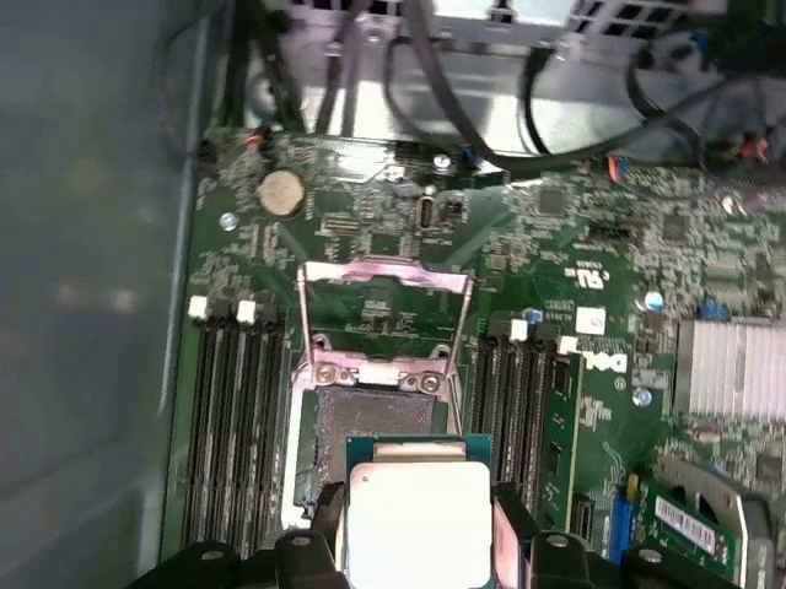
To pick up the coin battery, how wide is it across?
0.8 inches
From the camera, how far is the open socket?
8.6 inches
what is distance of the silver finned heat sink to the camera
8.3 inches
